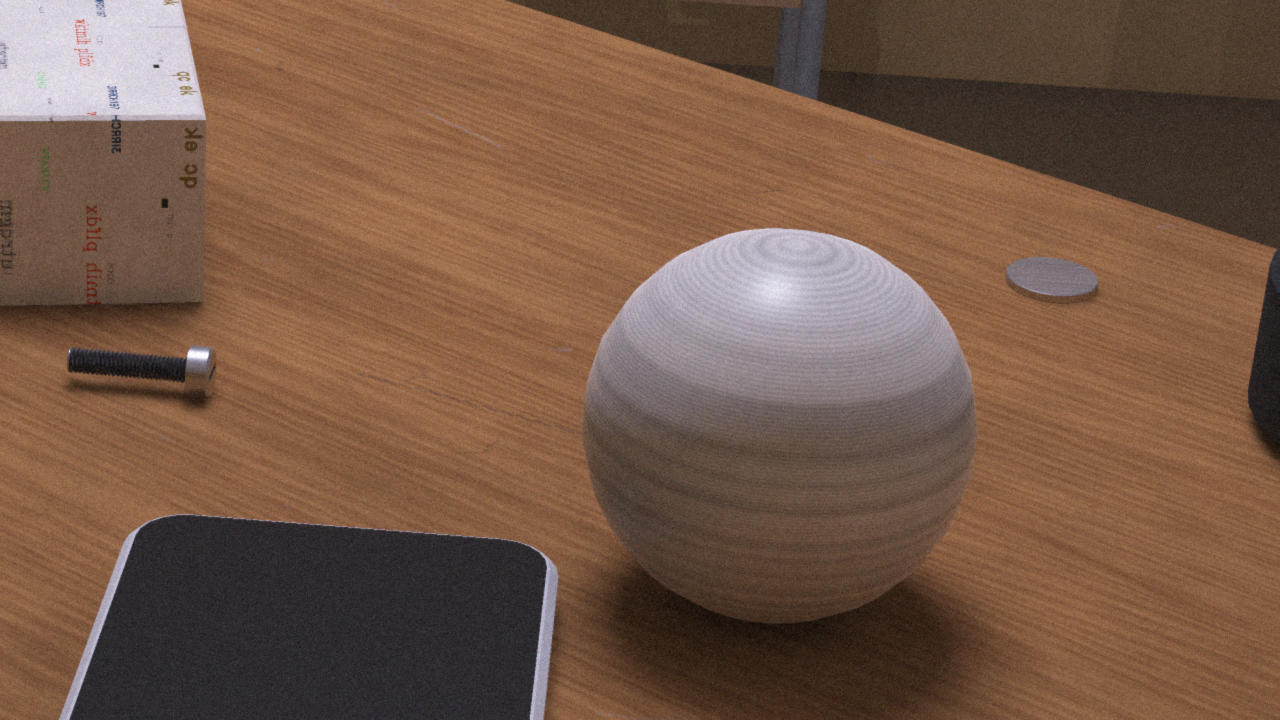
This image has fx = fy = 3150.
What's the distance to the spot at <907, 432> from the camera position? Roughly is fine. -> 495 mm.
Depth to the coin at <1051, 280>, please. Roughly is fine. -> 660 mm.
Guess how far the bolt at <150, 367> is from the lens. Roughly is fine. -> 584 mm.
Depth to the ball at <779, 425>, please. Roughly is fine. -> 489 mm.
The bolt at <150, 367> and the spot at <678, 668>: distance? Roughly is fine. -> 130 mm.
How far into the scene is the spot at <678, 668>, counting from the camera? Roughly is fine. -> 512 mm.
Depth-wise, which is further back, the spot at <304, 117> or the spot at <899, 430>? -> The spot at <304, 117>.
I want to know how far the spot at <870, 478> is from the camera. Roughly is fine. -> 493 mm.
